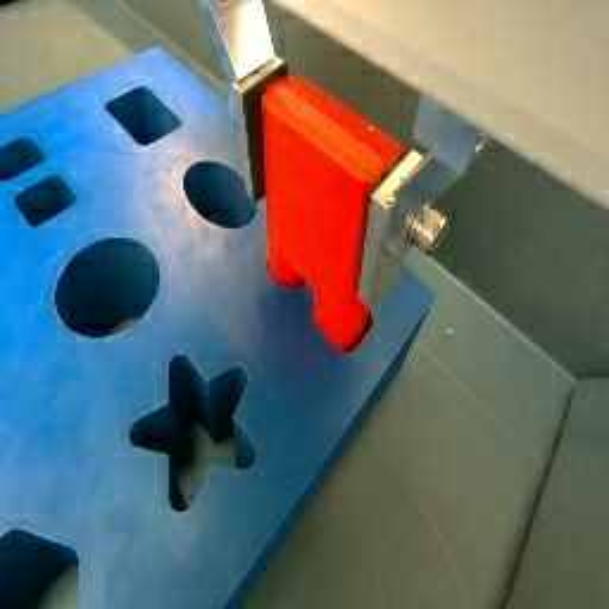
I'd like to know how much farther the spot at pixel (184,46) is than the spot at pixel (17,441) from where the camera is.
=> 22.9 cm more distance.
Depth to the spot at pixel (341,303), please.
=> Estimated at 14.2 cm.
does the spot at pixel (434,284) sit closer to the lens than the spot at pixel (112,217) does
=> no
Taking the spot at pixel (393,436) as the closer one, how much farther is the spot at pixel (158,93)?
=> The spot at pixel (158,93) is farther by 3.2 cm.
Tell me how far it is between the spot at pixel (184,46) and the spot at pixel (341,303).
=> roughly 31.3 cm
